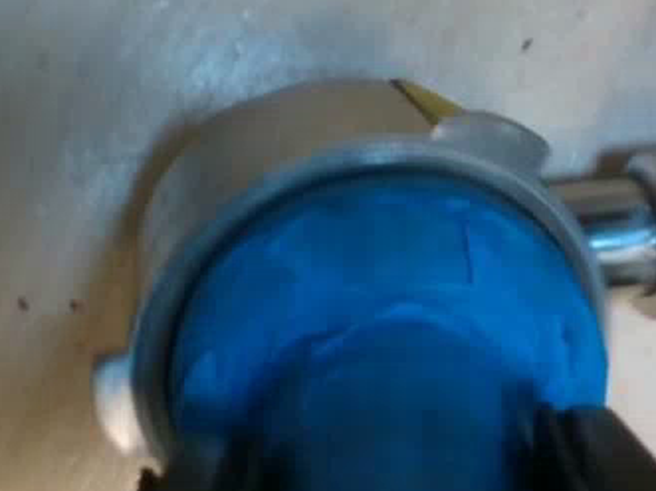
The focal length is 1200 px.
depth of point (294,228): 129 mm
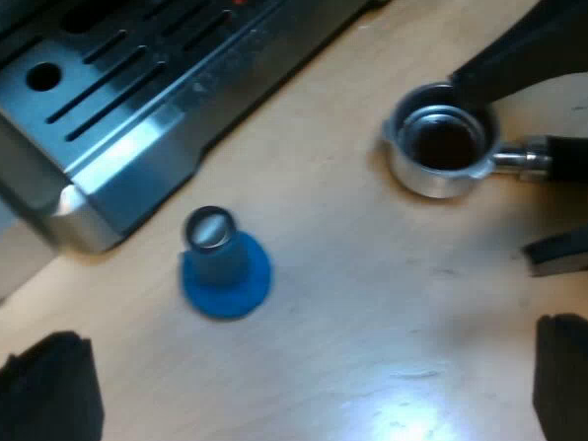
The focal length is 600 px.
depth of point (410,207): 351 mm
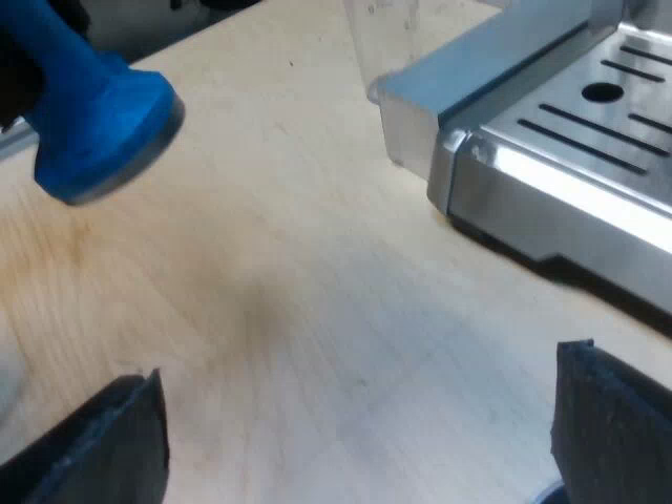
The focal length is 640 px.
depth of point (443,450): 257 mm
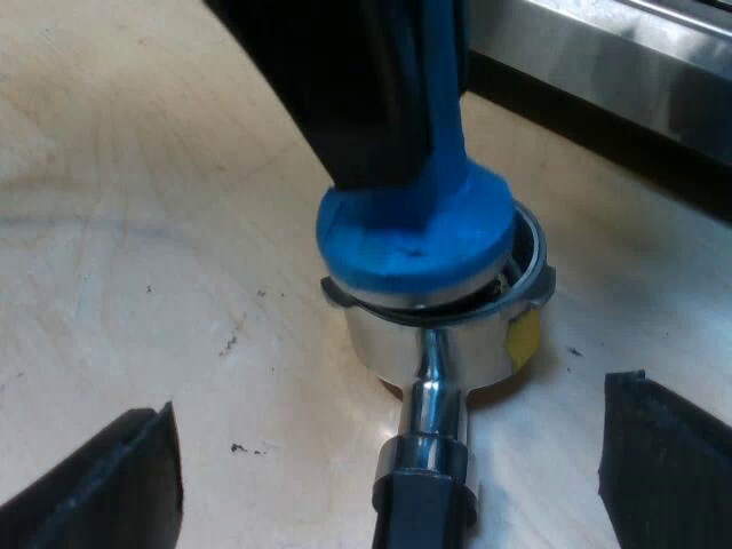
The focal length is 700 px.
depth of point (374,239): 162 mm
